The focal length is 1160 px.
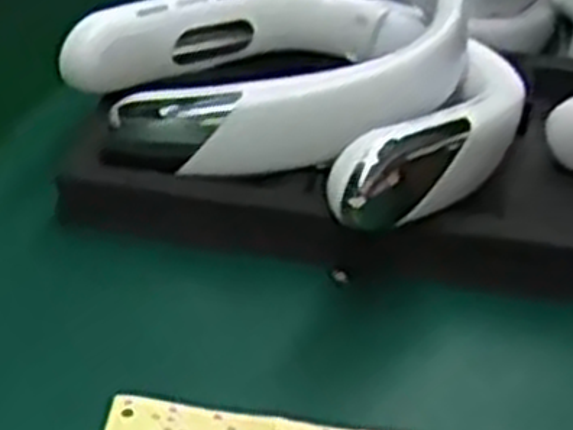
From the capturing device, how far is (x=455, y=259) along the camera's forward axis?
618 millimetres

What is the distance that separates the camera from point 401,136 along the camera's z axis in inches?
23.05

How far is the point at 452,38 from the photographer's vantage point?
0.652 metres

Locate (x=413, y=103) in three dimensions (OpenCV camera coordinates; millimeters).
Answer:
(64, -57, 639)

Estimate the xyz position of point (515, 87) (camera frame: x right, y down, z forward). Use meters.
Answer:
(0.123, -0.068, 0.684)

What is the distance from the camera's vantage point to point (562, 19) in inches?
33.13

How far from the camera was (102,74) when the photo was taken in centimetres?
68.5

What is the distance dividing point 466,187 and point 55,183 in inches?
8.50

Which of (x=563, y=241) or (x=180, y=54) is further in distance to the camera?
(x=180, y=54)

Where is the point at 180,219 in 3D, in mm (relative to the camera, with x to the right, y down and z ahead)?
(-57, 2, 626)

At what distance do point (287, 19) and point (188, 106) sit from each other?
127 millimetres

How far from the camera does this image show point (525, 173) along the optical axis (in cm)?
69.0

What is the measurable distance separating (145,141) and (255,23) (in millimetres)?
131

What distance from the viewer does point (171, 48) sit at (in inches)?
28.13

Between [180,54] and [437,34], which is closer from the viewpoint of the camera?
[437,34]

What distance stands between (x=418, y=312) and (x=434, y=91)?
0.119 m

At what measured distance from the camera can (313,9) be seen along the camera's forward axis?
73.6 cm

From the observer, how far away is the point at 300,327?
624 mm

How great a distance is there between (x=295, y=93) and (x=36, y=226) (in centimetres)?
15.5

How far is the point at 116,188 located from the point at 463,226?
0.181m
